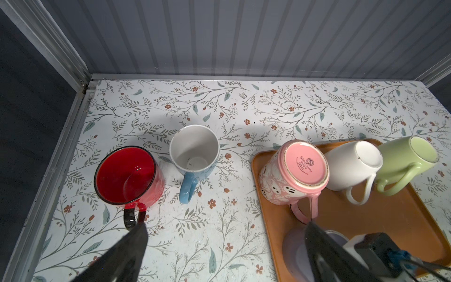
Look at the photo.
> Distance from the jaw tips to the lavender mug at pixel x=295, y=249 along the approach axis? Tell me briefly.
It's 97 mm.
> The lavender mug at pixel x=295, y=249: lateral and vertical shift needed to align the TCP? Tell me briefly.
You'd go 118 mm to the right and 184 mm down.
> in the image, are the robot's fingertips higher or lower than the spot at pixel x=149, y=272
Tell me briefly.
The robot's fingertips are higher in the image.
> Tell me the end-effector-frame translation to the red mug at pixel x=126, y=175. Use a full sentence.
You'd move 194 mm to the left, 110 mm down and 187 mm forward.
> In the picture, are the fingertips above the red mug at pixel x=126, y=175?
No.
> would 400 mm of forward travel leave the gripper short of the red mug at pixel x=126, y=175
no
